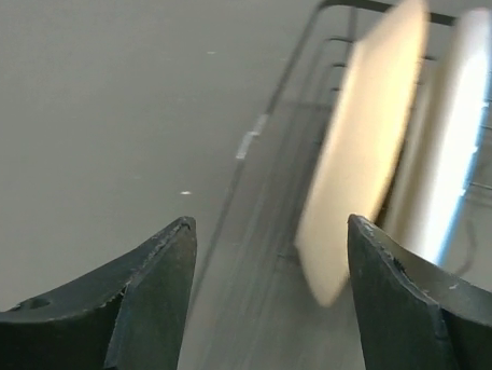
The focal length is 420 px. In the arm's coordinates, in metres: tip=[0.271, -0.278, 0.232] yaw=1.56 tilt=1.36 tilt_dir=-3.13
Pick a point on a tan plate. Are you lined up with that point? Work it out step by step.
Tan plate: pixel (353, 173)
Going straight down, the gripper lands at: (300, 321)
Error right in the picture ≈ 0.035 m
Error up in the picture ≈ 0.036 m
Picture right, in the arm's axes = (cos(yaw), sin(yaw)) = (cos(1.56), sin(1.56)) = (0.011, 1.000)
Picture up, in the arm's axes = (-sin(yaw), cos(yaw)) = (-1.000, 0.011)
Move = error right · picture right + error up · picture up = 0.035 · (0.011, 1.000) + 0.036 · (-1.000, 0.011) = (-0.036, 0.035) m
New position = tip + move = (0.271, -0.278) + (-0.036, 0.035) = (0.235, -0.243) m
Distance to move = √((-0.036)² + 0.035²) = 0.050 m
Lined up (within 0.02 m)? 0.050 ≥ 0.02, so no
